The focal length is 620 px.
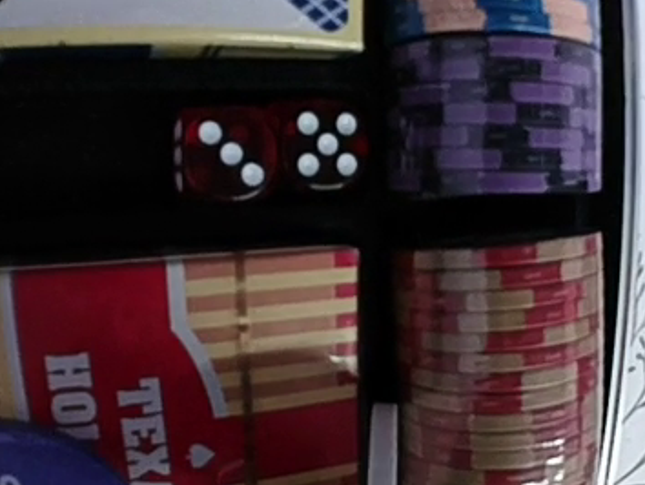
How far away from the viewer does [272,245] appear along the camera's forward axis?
100mm

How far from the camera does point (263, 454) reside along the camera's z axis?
0.330 ft

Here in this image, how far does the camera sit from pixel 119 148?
9.6cm

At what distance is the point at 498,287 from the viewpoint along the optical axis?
0.09m

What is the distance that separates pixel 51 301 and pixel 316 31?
0.190ft

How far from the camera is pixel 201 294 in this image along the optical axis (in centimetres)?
9.5

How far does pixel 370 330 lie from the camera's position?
0.348 feet

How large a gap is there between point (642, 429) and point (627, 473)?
0.01 meters

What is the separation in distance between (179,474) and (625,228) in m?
0.10

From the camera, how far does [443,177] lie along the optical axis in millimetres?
94

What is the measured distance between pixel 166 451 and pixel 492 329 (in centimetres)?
5.6

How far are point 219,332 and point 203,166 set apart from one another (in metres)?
0.03

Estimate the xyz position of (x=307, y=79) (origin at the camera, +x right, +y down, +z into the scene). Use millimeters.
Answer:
(-3, -27, 101)

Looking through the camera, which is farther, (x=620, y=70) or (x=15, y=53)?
(x=620, y=70)

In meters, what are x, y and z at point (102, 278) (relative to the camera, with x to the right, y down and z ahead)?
(-0.033, 0.005, 0.090)

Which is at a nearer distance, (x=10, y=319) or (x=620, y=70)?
(x=10, y=319)

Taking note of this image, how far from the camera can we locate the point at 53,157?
9.2 centimetres

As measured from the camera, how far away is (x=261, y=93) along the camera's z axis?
0.329ft

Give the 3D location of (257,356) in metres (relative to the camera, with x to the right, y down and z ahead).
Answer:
(-0.011, 0.018, 0.099)

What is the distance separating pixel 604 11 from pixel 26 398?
123 mm
